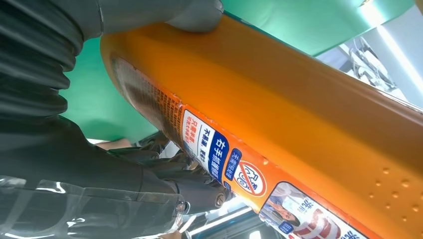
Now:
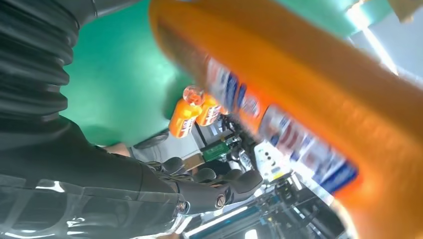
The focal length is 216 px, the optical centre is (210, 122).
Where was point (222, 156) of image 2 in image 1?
hidden
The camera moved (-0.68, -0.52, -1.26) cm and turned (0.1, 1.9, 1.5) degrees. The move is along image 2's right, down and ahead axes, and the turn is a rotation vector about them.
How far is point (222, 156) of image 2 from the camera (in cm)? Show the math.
In image 1: hidden, so can't triangulate
Depth by eye ≈ 184.6 cm
